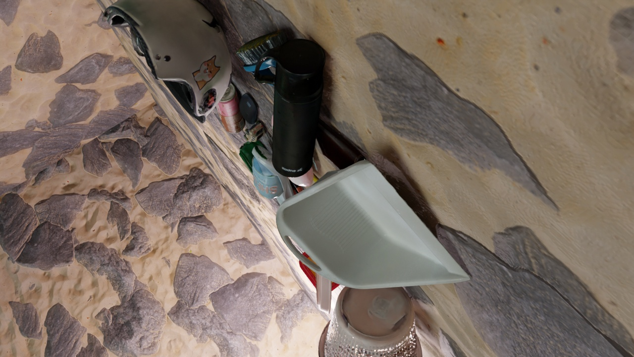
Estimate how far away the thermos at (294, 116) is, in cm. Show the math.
Edges: (295, 38), (283, 175)
Physical span parallel to the image plane ~ 19.8 cm
Apparent span = sqrt((295 - 283)**2 + (175 - 38)**2) = 138 px
Focal length ~ 450 px
Distance from the camera = focal length * physical span / apparent span = 450 * 19.8 / 138 = 64.6 cm
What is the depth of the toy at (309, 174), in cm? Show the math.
Edges: (270, 124), (314, 182)
Physical span parallel to the image plane ~ 14.0 cm
Apparent span = sqrt((314 - 270)**2 + (182 - 124)**2) = 73 px
Distance from the camera = focal length * physical span / apparent span = 450 * 14.0 / 73 = 86.3 cm
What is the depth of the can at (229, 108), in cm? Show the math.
Edges: (229, 83), (241, 131)
Physical span parallel to the image plane ~ 11.8 cm
Apparent span = sqrt((241 - 229)**2 + (131 - 83)**2) = 49 px
Distance from the camera = focal length * physical span / apparent span = 450 * 11.8 / 49 = 108.4 cm
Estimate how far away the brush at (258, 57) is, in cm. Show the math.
Edges: (279, 30), (262, 83)
Physical span parallel to the image plane ~ 8.1 cm
Apparent span = sqrt((279 - 262)**2 + (83 - 30)**2) = 56 px
Distance from the camera = focal length * physical span / apparent span = 450 * 8.1 / 56 = 65.1 cm
